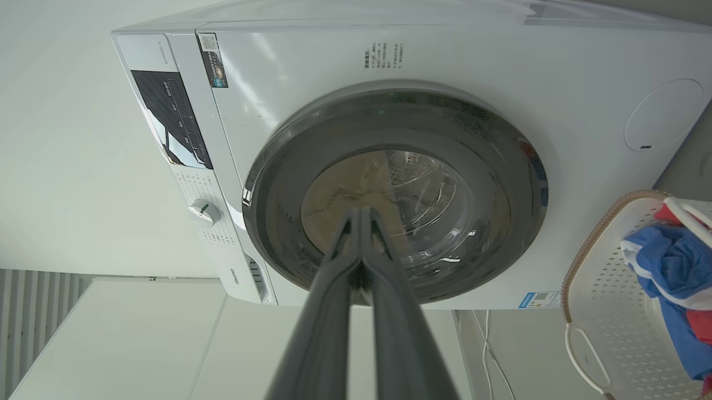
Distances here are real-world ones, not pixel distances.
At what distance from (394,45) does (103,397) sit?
158.0 centimetres

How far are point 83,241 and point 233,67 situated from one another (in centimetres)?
175.6

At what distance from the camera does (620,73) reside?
0.365 metres

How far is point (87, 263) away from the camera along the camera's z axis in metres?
1.605

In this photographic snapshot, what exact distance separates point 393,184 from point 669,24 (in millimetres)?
429

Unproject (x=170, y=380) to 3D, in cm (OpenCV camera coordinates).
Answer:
(-74.2, 72.0, 114.4)

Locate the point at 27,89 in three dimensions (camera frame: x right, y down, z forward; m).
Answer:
(-1.170, -0.395, 0.981)

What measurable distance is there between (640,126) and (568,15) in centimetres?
19.5

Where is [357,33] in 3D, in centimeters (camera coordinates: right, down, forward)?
(0.1, -19.6, 34.2)

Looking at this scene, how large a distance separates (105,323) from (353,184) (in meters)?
1.561

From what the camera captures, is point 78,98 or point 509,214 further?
point 78,98

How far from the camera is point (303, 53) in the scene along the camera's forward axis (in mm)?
357

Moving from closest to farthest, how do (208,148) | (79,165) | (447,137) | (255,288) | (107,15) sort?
(447,137) < (208,148) < (255,288) < (107,15) < (79,165)

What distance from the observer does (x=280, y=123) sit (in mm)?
417

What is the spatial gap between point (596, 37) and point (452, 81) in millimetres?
175

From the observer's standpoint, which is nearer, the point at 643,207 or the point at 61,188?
the point at 643,207

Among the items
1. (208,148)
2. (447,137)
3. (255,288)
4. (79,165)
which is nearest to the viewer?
(447,137)

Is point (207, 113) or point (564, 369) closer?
point (207, 113)

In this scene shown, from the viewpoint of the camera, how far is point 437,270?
1.963ft

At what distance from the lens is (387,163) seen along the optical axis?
49.2 cm

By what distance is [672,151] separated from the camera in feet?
1.429

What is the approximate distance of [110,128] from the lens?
107.4cm

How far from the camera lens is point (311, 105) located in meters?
0.386
